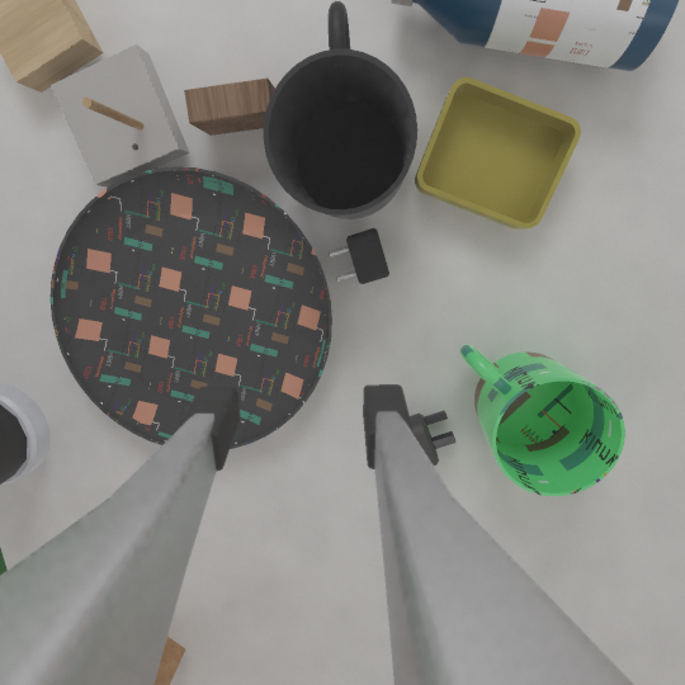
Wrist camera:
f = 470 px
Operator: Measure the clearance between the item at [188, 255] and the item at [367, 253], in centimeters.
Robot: approximately 1cm
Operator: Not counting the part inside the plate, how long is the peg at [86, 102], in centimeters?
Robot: approximately 6cm
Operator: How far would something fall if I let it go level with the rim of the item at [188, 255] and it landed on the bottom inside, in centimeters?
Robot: approximately 2cm
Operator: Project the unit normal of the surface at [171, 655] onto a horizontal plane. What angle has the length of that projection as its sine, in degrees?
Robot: approximately 90°
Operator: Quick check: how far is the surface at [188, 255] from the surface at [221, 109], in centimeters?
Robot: approximately 11cm
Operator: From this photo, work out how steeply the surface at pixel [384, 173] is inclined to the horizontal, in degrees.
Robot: approximately 0°
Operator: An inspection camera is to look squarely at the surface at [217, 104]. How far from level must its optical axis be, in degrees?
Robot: approximately 90°
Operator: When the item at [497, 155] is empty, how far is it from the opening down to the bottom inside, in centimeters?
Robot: approximately 2cm
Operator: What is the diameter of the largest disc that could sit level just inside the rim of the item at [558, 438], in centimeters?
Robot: approximately 8cm
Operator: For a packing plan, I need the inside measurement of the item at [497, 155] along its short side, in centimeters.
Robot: approximately 7cm
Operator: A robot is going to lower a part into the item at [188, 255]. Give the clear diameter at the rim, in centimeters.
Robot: approximately 22cm
